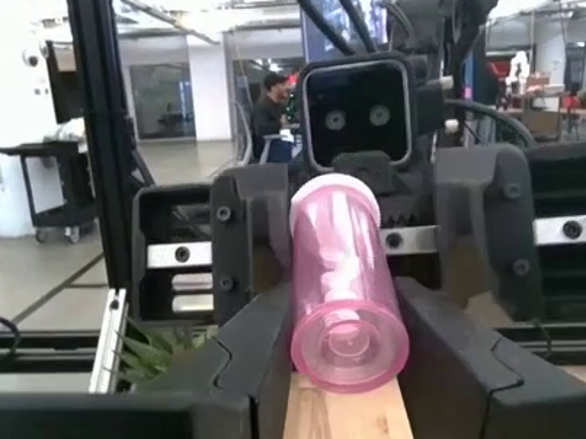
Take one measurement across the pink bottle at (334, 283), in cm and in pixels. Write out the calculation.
Actual size ≈ 2.1 cm
Opposite edges: (293, 284), (392, 282)
Apparent size = √((392 - 293)² + (284 - 282)²) = 99 px
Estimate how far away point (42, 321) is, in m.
2.655
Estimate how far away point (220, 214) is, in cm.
16.5
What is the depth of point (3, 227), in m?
3.966
